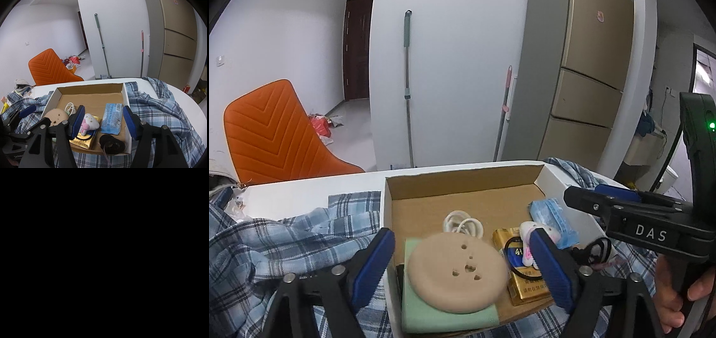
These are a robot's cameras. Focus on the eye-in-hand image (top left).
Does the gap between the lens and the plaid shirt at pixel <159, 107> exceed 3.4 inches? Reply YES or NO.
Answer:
YES
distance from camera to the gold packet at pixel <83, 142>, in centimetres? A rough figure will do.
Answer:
14 centimetres
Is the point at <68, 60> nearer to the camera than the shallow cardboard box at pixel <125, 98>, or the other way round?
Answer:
the shallow cardboard box at pixel <125, 98>
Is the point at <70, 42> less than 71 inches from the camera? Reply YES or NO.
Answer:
NO
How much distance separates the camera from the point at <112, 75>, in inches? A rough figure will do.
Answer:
56 inches
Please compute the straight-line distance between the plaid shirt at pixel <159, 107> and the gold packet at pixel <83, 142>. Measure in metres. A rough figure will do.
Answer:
0.19 metres
